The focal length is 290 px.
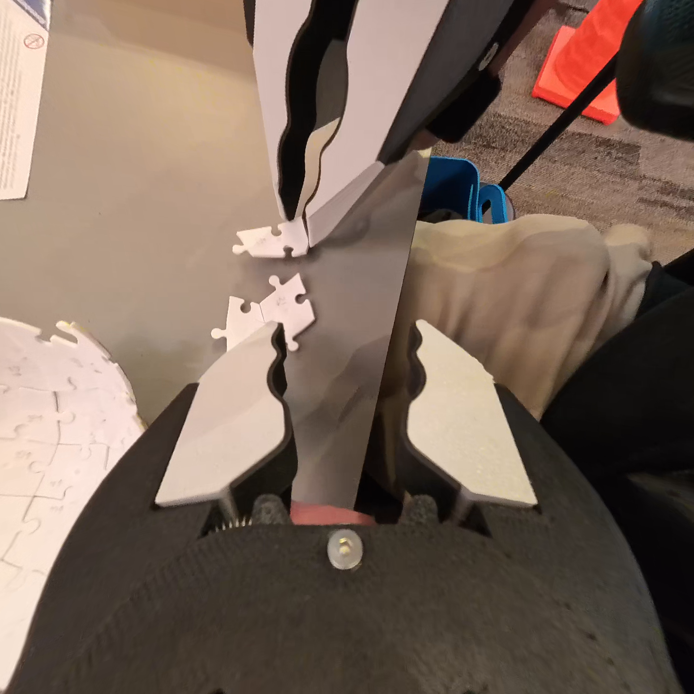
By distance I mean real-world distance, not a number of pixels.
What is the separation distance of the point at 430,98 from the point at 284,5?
0.190 feet

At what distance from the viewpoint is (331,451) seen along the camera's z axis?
148 millimetres

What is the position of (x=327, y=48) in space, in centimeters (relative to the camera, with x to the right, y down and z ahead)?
(-0.7, -10.8, 10.5)

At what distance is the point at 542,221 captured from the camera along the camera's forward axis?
0.195 meters

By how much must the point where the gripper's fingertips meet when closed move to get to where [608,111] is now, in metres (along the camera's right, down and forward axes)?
(0.861, -0.766, 0.818)

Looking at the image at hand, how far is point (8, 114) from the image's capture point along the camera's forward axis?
0.580ft

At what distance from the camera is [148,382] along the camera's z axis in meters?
0.153

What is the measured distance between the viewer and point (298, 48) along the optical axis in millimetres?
99

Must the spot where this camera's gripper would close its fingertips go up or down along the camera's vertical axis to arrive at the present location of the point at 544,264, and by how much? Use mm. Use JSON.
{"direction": "up", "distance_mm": 38}

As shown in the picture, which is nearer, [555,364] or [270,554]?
[270,554]

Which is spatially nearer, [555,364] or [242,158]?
[555,364]

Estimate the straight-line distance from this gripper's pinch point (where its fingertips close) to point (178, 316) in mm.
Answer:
94

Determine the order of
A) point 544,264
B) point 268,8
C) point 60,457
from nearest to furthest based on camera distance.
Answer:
point 268,8
point 60,457
point 544,264

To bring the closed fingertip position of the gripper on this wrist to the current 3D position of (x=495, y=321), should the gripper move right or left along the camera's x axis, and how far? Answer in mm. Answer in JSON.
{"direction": "right", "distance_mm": 87}

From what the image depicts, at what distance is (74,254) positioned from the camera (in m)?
0.163

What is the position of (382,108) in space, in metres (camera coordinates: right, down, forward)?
(0.011, -0.074, 0.091)

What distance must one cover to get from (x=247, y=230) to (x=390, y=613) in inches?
6.94

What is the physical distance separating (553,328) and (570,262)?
0.145 ft

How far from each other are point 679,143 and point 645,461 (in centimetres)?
155.9

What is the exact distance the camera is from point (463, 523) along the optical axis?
0.209 feet

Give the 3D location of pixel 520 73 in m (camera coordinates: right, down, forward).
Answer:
(0.611, -0.964, 1.027)

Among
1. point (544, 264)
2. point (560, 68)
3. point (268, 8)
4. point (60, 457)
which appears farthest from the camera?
point (560, 68)

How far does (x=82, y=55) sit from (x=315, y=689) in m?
0.318

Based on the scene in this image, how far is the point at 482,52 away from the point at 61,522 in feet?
0.768

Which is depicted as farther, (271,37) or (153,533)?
(271,37)

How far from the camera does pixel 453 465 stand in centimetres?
6.6

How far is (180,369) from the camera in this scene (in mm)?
154
